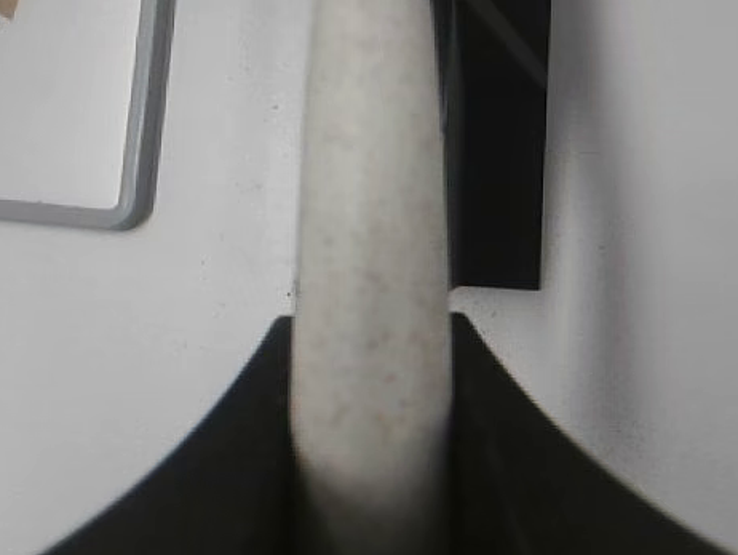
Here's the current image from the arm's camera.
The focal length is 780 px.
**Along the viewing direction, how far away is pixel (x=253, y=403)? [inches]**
3.6 inches, roughly.

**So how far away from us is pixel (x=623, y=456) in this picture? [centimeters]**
Its depth is about 29.7 centimeters.

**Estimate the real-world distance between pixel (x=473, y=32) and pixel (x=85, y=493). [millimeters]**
Somewhere around 241 millimeters.

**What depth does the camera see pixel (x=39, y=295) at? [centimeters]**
The camera is 33.2 centimeters from pixel (x=39, y=295).

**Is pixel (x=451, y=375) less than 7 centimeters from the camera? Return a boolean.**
False

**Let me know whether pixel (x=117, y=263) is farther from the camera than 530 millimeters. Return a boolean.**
False

